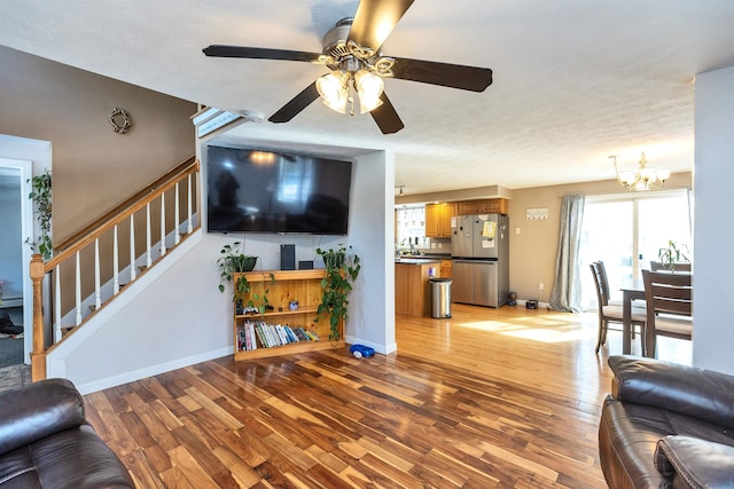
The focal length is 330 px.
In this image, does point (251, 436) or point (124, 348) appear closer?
point (251, 436)

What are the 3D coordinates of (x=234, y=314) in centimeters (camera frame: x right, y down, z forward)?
(-133, 70, 333)

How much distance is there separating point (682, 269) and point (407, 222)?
479cm

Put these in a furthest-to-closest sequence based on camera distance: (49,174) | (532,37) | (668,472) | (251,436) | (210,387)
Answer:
(49,174), (210,387), (251,436), (532,37), (668,472)

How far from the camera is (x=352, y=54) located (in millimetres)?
1307

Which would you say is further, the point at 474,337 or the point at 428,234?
the point at 428,234

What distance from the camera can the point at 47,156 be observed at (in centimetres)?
345

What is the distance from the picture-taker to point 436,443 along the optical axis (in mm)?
1971

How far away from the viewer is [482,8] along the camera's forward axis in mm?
1326

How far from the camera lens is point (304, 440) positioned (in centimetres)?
201

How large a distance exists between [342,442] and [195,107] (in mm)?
4478

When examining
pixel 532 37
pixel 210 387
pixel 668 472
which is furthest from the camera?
pixel 210 387

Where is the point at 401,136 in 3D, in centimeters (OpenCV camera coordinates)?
(33, -100, 310)

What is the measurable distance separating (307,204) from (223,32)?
87.7 inches

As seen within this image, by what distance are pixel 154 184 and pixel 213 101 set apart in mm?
2288

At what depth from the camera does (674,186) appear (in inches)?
187

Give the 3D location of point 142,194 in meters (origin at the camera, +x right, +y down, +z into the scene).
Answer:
(-2.64, -0.59, 3.91)

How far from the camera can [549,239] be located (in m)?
5.87

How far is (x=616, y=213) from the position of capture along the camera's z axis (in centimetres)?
535

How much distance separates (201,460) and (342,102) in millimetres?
2014

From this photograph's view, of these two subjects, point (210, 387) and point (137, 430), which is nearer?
point (137, 430)

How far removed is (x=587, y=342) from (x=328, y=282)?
309 cm

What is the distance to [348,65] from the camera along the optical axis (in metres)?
1.36
